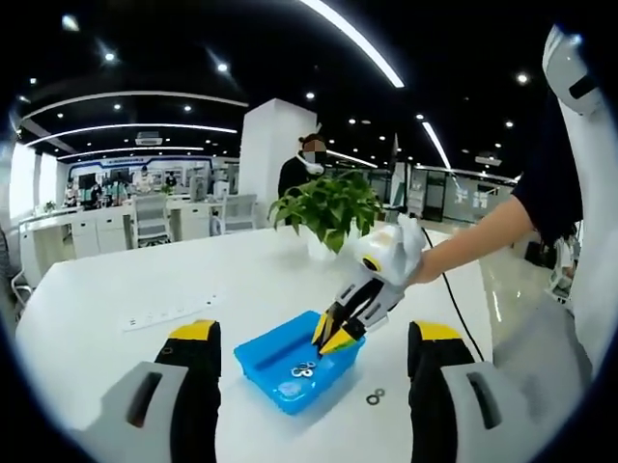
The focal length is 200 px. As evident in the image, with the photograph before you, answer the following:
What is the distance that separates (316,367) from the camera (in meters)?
0.269

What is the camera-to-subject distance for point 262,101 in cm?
322.8

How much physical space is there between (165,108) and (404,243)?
4.926m

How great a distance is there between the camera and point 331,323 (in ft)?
0.827

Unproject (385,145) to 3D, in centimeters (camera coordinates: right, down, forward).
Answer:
(197.7, -236.9, 496.6)

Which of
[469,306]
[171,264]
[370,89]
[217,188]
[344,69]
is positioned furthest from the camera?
[217,188]

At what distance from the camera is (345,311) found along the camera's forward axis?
0.259 m

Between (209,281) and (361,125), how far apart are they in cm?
465.9

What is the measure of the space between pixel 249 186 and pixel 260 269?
10.525 feet

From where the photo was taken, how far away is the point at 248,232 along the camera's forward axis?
1.104 meters

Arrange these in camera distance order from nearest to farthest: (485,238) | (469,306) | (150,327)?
(485,238) → (150,327) → (469,306)

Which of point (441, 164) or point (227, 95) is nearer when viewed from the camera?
point (227, 95)

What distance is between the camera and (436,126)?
11.136ft

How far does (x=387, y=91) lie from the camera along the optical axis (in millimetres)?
2617

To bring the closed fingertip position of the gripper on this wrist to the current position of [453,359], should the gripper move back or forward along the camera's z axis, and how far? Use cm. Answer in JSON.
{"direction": "back", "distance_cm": 5.8}

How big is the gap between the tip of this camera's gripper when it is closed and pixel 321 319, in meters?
0.160

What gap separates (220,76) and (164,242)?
102.30 inches

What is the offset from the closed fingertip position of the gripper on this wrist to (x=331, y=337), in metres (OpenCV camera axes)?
(0.021, 0.081, 0.128)

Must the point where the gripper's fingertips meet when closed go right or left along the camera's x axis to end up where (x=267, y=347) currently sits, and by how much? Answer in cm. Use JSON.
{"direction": "left", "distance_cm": 7.5}

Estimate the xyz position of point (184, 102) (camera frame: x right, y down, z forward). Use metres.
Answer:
(-2.557, -2.578, 2.851)

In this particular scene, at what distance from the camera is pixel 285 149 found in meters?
3.300

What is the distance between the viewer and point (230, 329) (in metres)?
0.341

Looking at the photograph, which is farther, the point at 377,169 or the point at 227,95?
the point at 377,169

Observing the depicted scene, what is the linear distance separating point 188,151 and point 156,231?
13.974ft

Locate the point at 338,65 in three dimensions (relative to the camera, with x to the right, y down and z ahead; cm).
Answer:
(35.2, -233.2, 212.8)

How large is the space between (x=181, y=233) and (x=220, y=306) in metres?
2.364

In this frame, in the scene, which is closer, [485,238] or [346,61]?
[485,238]
